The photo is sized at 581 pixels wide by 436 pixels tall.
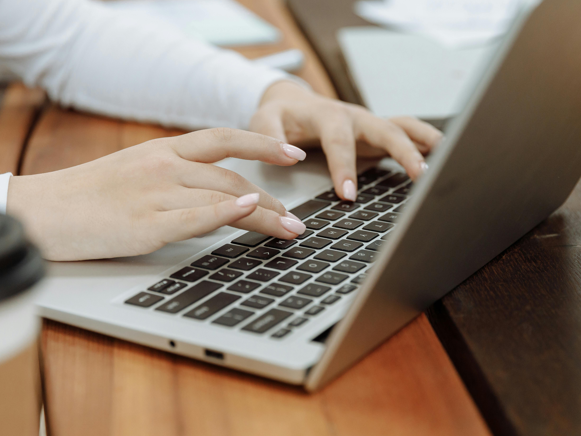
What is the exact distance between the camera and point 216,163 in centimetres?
61

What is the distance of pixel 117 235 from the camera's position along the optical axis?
436mm

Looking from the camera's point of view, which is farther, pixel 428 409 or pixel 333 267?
pixel 333 267

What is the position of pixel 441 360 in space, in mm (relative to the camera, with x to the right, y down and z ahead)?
(88, 83, 378)

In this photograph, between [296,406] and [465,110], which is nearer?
[465,110]

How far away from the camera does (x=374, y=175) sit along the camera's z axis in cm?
61

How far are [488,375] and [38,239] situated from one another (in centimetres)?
30

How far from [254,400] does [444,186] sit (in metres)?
0.15

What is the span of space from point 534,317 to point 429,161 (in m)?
0.12

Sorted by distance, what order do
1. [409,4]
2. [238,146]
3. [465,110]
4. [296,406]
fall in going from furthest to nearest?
[409,4] > [238,146] > [296,406] > [465,110]

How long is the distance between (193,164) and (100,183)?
0.07 meters

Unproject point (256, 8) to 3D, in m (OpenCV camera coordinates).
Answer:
(-0.06, -0.39, 1.17)

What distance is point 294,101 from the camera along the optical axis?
25.8 inches

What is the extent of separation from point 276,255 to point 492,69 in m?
0.21

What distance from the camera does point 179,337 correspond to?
1.16ft

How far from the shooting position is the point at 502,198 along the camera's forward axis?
394 millimetres

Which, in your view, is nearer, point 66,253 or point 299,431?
point 299,431

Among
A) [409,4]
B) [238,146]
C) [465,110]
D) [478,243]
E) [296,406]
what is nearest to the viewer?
[465,110]

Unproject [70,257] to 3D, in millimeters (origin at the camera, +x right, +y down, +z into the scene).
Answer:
(-153, 28, 440)

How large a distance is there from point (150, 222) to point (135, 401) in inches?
5.3

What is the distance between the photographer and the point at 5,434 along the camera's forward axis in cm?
25

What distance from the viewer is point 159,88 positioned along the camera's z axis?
0.76 m

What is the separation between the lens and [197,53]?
0.77m
